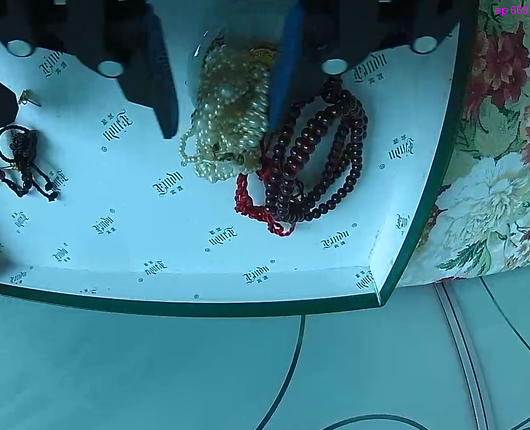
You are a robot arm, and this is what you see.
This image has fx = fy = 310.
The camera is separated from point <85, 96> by 12.5 cm.
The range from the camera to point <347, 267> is 21.3 cm.
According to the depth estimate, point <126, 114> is 13.4 cm from the camera.
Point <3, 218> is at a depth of 17.2 cm.
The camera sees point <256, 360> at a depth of 23.5 cm.
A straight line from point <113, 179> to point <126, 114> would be 4.2 cm long.
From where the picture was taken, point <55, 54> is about 10.8 cm away.
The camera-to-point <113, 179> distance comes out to 15.8 cm.
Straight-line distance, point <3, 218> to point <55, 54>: 14.2 cm.
